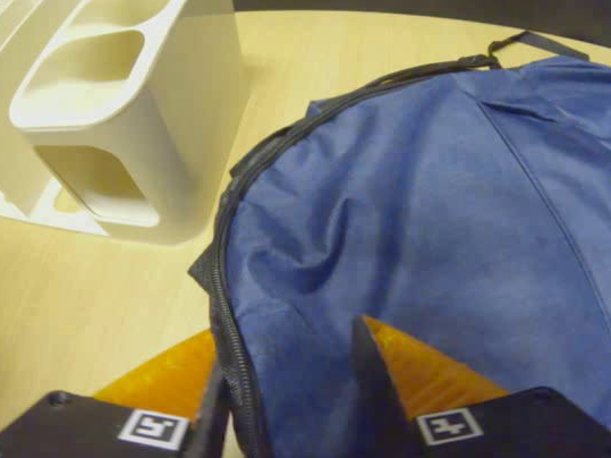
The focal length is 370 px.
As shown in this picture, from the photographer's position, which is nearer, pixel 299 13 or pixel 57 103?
pixel 57 103

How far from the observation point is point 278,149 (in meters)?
0.283

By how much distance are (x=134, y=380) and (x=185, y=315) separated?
0.553ft

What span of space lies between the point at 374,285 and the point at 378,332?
8.6 cm

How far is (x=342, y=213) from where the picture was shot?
0.247 meters

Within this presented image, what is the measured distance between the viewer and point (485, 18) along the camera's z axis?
46.9cm

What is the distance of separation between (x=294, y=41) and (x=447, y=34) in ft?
0.769

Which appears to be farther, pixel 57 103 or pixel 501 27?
pixel 501 27

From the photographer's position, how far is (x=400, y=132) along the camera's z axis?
277 mm

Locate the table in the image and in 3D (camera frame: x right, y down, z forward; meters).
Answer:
(22, 310), at (-0.260, 0.094, 0.265)

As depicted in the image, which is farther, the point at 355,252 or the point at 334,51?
the point at 334,51

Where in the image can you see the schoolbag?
(475, 253)

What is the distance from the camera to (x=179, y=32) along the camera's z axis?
0.630 feet

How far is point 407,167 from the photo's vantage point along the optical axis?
0.861 ft

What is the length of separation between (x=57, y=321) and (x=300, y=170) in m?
0.253

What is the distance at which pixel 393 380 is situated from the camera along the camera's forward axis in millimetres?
101

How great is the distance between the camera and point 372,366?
118mm

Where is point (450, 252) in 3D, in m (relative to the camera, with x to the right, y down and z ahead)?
(0.093, 0.018, 0.227)

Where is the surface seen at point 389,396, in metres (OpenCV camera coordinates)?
(0.024, 0.054, 0.094)
